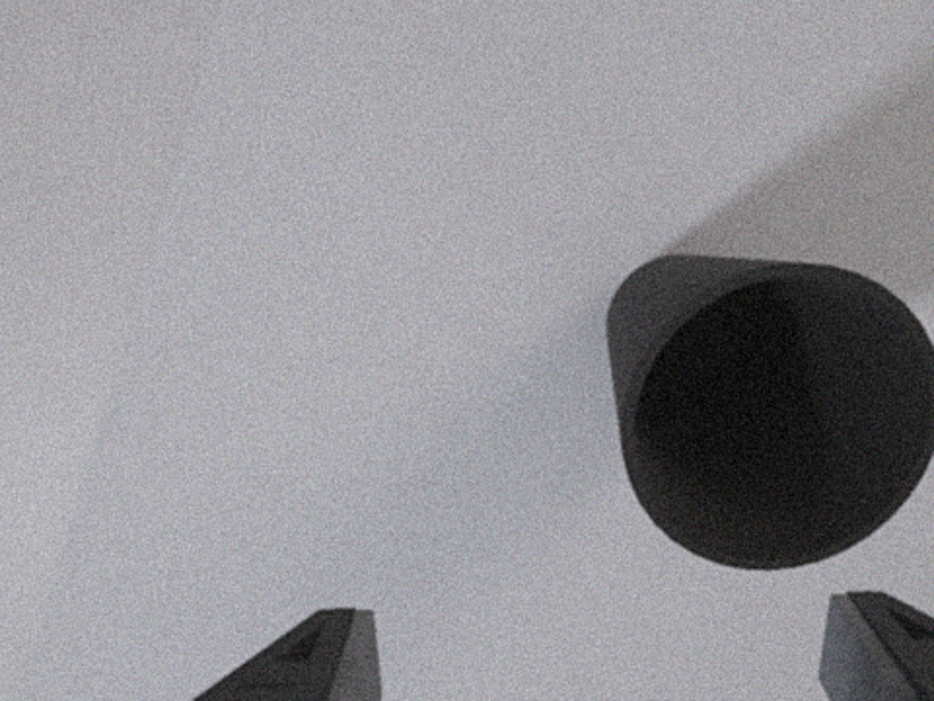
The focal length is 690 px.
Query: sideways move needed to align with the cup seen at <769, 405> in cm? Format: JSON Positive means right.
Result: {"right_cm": 7.5}
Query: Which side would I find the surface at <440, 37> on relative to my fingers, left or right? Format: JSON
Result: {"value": "left"}
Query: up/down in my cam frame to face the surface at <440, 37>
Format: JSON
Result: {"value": "up"}
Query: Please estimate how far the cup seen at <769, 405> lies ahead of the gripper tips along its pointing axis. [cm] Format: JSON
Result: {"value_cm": 14.5}
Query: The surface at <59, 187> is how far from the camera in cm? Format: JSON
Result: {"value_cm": 24.6}
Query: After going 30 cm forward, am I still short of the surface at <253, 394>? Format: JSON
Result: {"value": false}
